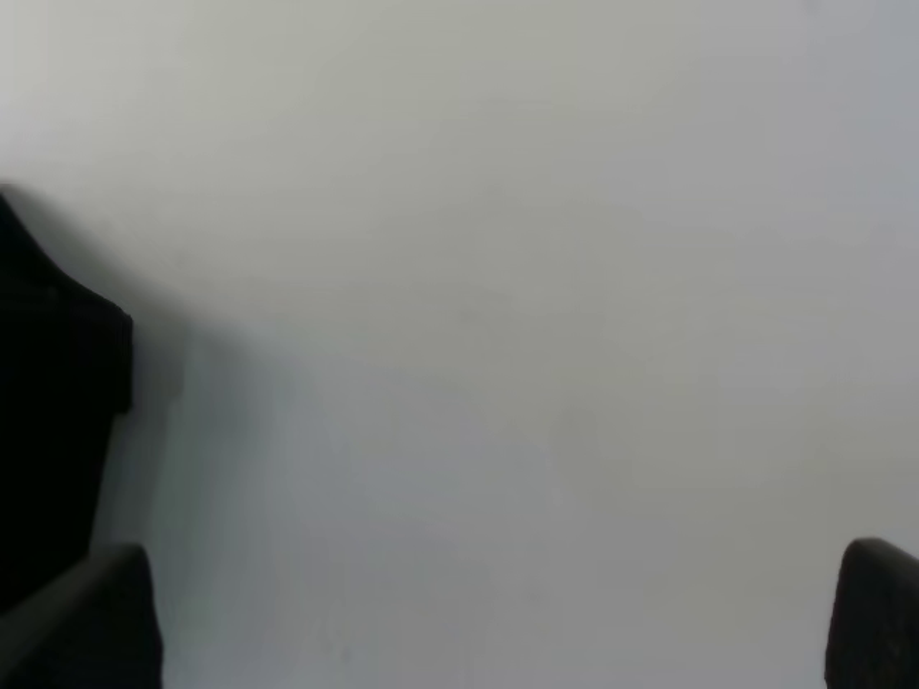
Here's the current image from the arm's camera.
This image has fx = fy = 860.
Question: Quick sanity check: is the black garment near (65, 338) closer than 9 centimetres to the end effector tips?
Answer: No.

